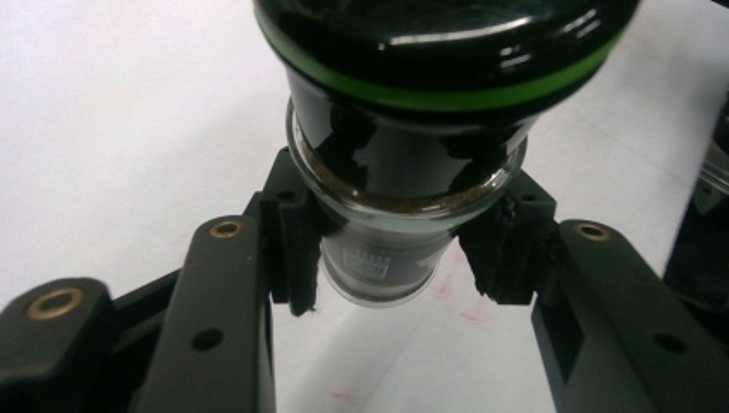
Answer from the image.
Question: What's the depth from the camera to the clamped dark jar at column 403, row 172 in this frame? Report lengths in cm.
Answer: Roughly 6.6 cm from the viewpoint.

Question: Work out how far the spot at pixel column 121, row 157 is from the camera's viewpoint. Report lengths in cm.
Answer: About 22.7 cm from the camera.

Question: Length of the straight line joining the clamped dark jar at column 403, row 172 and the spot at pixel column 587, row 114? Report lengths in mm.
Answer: My estimate is 294 mm.

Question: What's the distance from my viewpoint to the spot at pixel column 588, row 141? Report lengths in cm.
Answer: 28.2 cm, roughly.

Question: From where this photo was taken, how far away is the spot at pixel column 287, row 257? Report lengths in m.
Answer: Around 0.086 m.

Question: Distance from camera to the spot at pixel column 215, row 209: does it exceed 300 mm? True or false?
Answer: False.

